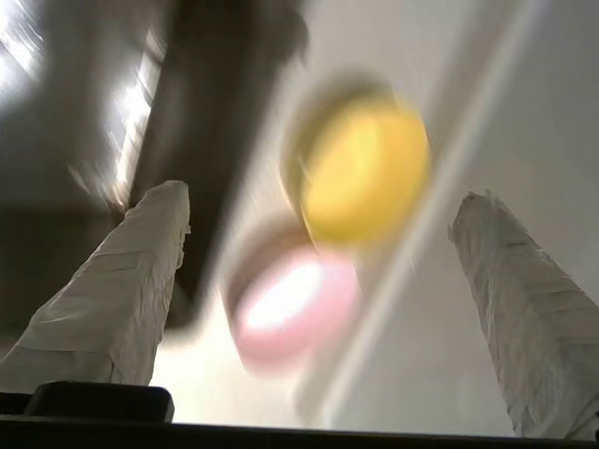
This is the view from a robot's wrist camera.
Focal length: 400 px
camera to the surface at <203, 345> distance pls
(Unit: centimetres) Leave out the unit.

35.6

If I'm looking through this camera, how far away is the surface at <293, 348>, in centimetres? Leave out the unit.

38.3

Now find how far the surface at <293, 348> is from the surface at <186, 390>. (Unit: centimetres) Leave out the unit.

10.7

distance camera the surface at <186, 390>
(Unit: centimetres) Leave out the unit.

37.0

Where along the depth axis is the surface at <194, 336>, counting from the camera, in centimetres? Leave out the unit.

34.7

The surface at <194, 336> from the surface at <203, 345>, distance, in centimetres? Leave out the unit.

1.4

